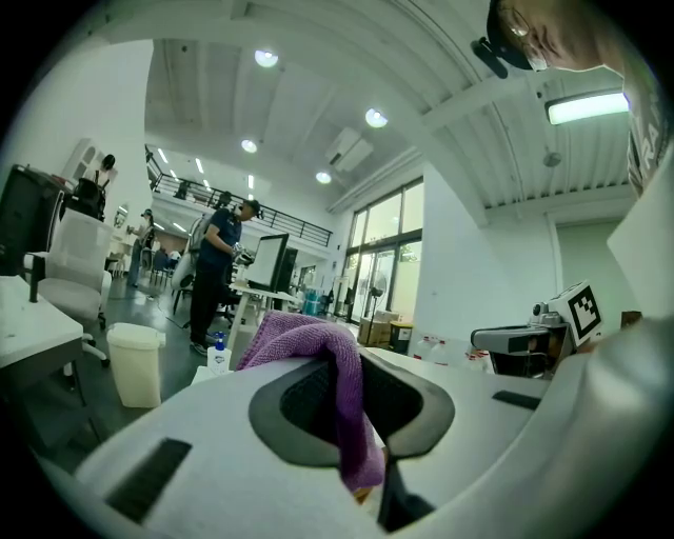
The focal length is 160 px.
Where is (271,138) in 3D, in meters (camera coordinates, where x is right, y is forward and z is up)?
(-2.669, 4.587, 4.892)

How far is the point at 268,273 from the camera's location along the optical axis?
1162 millimetres

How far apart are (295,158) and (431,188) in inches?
205.12

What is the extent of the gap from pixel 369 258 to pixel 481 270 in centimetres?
327.7

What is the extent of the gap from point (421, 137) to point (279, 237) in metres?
1.60

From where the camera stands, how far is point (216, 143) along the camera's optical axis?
4.18 meters

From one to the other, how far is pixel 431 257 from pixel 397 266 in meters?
1.18

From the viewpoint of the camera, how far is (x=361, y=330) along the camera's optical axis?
312.8cm

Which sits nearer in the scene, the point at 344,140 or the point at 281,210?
the point at 344,140

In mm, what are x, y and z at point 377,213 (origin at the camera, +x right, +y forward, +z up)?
(1177, 5302, 2006)

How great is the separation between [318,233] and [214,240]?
5.85 metres

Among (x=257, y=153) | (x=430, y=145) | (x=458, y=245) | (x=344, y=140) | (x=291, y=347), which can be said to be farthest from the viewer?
(x=257, y=153)

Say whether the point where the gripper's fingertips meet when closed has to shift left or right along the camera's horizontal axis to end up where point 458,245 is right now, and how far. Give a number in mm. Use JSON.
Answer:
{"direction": "right", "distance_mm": 2036}

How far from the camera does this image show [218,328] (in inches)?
71.15

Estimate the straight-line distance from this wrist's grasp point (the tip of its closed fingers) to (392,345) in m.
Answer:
3.20

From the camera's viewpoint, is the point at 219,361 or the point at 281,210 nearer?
the point at 219,361

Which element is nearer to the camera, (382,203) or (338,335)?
(338,335)

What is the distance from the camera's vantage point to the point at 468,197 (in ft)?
5.67

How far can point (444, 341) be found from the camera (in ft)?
5.65

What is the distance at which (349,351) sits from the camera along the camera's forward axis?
0.273ft

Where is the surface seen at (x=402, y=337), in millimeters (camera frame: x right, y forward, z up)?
(1092, 2729, -1234)

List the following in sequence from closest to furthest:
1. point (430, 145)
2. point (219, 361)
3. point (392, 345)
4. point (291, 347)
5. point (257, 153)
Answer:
point (291, 347) → point (219, 361) → point (430, 145) → point (392, 345) → point (257, 153)

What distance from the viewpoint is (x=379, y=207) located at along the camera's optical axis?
5.30m

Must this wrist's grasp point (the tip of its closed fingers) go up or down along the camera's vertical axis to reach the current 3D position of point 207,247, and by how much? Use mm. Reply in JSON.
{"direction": "up", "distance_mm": 260}

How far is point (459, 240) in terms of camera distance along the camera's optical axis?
2468 mm

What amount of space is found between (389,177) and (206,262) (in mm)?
5181

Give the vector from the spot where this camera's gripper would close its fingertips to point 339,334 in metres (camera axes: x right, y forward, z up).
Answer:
(-0.010, -0.020, 0.016)
